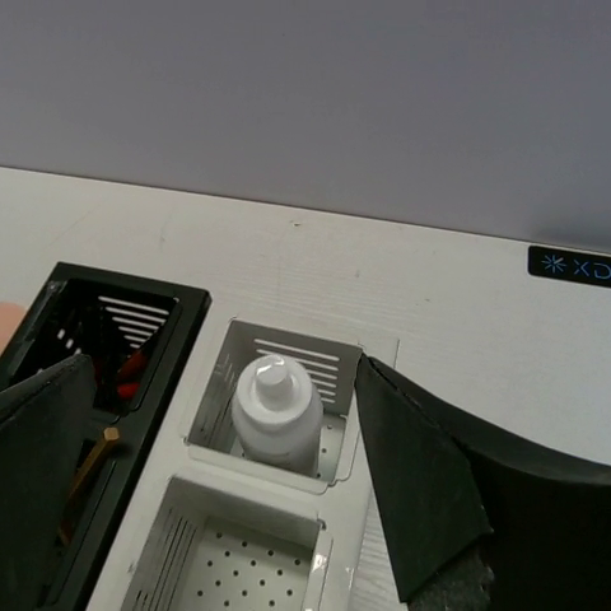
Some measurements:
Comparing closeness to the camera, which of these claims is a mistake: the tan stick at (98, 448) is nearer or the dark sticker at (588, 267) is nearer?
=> the dark sticker is nearer
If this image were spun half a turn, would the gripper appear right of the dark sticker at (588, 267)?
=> yes
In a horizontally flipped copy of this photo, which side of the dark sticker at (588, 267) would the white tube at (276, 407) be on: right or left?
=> right
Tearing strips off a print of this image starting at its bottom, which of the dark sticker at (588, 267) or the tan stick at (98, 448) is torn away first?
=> the tan stick
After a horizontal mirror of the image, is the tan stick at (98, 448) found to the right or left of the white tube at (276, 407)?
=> right
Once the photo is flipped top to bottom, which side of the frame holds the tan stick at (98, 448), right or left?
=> left
